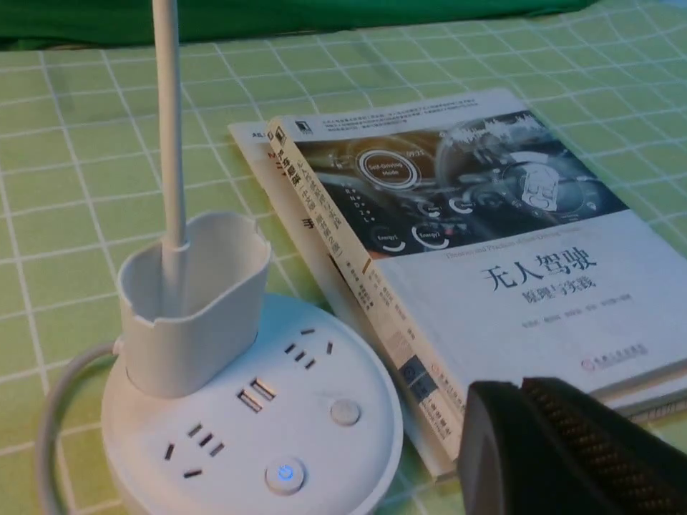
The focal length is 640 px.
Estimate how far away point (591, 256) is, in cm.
37.5
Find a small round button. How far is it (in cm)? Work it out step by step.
Location: (284, 474)
Endpoints: (271, 490), (299, 461)
Span in the image = sqrt((299 - 271)^2 + (490 - 461)^2) = 40 px
Physical span: about 1.6 cm
Distance = focal length * physical span / span in the image = 640 * 1.6 / 40 = 25.6 cm
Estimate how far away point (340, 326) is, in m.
0.329
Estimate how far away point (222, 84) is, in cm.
52.9
